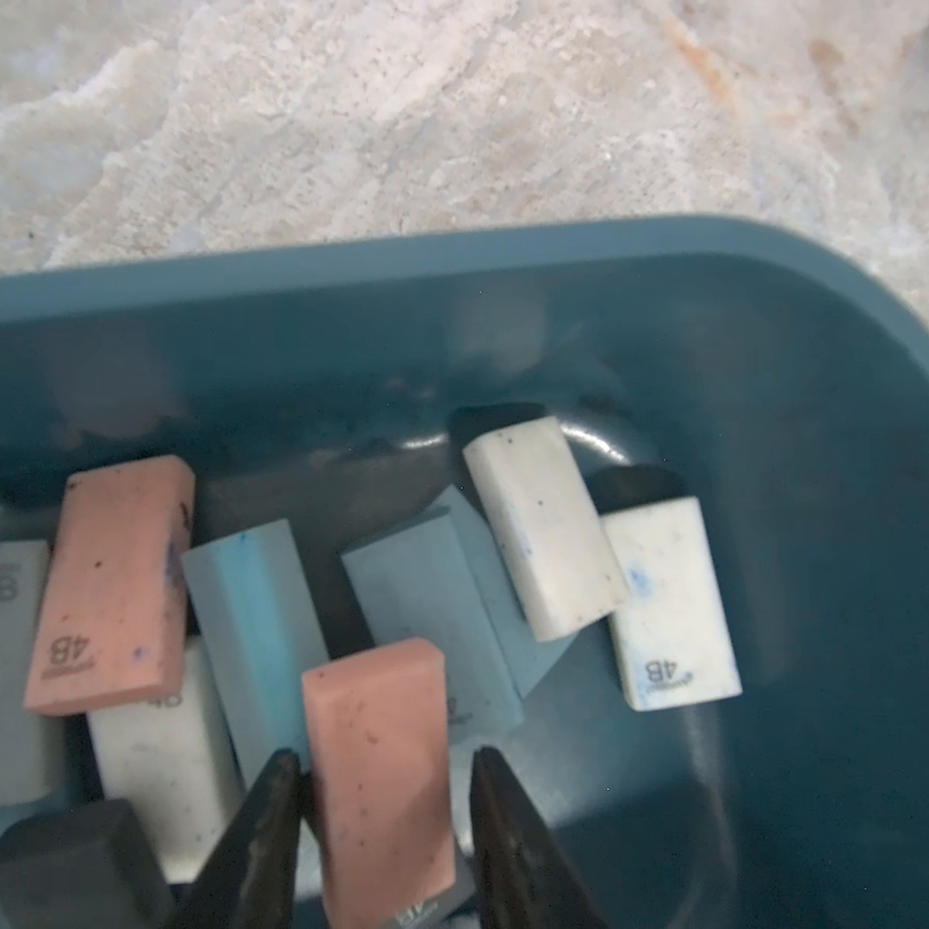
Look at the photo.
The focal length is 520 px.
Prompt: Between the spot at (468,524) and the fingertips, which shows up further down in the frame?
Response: In the frame, the fingertips appear further down.

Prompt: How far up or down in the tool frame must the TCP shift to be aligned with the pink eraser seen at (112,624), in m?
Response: The gripper should go 0.024 m up.

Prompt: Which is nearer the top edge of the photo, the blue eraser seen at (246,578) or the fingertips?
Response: The blue eraser seen at (246,578) is closer to the top edge than the fingertips.

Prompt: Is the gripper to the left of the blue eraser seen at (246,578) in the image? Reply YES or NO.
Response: NO

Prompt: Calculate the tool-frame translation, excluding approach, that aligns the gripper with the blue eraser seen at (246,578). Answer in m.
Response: Go 0.027 m left and 0.027 m up.

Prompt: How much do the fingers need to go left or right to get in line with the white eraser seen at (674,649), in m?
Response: Approximately 0.067 m right.

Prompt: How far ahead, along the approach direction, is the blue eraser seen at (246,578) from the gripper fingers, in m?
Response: About 0.016 m.

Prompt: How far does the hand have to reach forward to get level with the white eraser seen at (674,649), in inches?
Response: Looks like 1.1 in.

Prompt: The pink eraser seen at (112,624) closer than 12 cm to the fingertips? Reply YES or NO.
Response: YES

